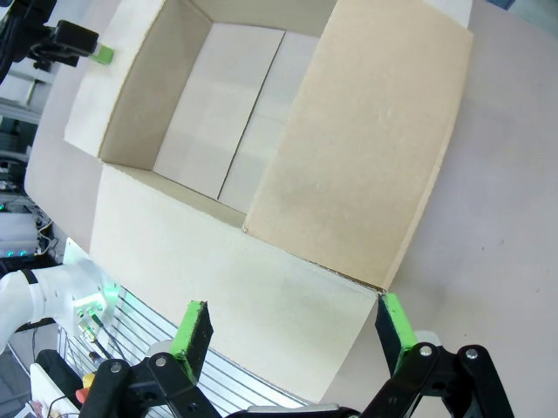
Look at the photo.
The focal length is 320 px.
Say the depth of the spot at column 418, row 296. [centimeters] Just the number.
32.2

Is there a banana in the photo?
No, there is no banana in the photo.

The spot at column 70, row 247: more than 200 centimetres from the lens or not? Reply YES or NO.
NO

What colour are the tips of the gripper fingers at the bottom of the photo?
They are bright green.

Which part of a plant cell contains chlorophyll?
The chloroplast

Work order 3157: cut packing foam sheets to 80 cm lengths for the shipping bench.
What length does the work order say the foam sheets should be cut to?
The foam sheets should be cut to 80 cm.

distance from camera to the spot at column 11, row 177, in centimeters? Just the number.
153.2

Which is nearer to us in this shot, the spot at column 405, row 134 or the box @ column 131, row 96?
spot at column 405, row 134

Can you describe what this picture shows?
An open, empty cardboard box sits on a pale surface, with black gripper fingers with bright green tips in the foreground and some equipment and a wire rack on the left.

